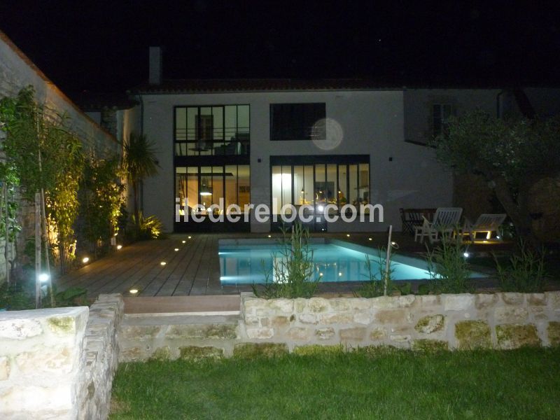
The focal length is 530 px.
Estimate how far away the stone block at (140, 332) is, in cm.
423.8
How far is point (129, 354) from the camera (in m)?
4.22
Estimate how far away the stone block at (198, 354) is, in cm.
425.0
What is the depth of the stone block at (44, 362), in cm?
205.7
